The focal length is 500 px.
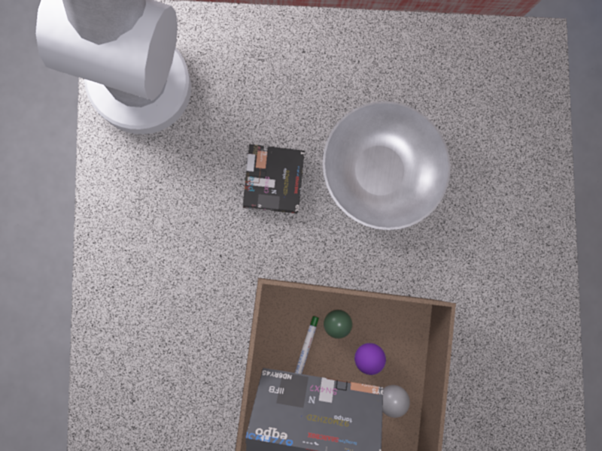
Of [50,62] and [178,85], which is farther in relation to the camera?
[178,85]

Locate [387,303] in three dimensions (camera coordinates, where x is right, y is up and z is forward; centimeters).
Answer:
(12.5, -11.2, 72.4)

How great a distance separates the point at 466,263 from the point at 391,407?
23.5 cm

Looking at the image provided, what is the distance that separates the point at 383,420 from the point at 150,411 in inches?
12.68

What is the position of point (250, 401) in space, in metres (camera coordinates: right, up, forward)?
(-0.070, -0.243, 0.695)

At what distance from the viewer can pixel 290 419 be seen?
0.605 meters

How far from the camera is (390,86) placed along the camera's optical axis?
75.3cm

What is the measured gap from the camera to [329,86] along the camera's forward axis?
0.744m

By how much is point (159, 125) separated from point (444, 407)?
20.90 inches

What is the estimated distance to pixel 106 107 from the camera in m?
0.676

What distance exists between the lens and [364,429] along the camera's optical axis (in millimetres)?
599

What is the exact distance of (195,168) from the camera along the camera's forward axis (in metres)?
0.716

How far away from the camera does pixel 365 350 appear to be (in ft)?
2.235

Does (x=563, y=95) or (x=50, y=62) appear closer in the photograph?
(x=50, y=62)

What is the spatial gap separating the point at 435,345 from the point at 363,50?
441mm

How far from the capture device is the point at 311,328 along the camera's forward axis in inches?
27.63

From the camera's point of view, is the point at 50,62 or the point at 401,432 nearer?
the point at 50,62

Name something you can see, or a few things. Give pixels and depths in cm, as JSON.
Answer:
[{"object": "box", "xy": [273, 179], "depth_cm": 69.6}, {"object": "bowl", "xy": [386, 165], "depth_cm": 73.9}, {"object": "ball", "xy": [370, 358], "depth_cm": 67.4}]
